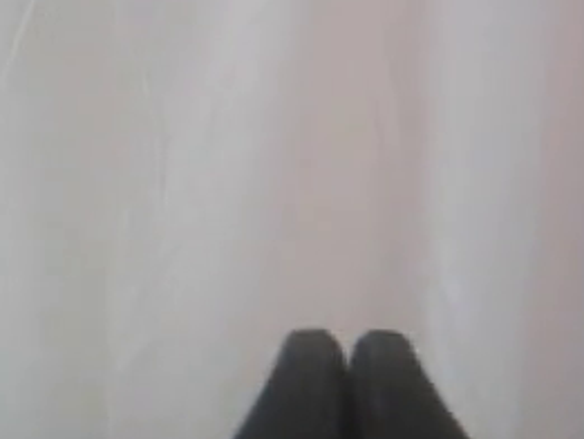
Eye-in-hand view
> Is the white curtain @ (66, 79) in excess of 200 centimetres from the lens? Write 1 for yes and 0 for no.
0
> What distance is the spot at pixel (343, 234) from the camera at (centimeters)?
Roughly 79.1 centimetres from the viewpoint.
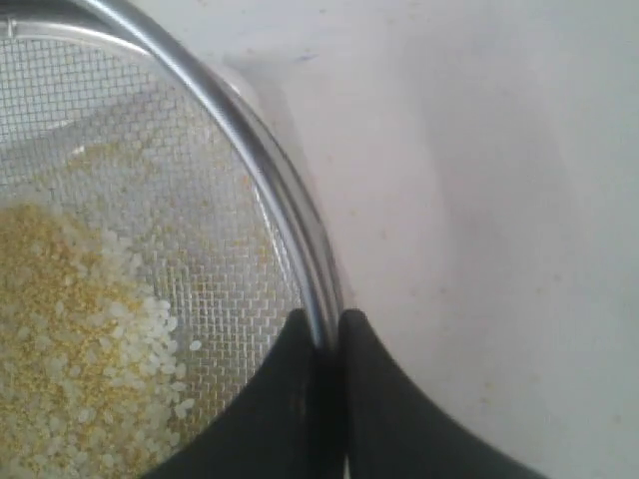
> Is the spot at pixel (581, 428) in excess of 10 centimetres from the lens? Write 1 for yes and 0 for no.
1
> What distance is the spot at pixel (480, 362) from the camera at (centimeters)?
Roughly 18.2 centimetres from the viewpoint.
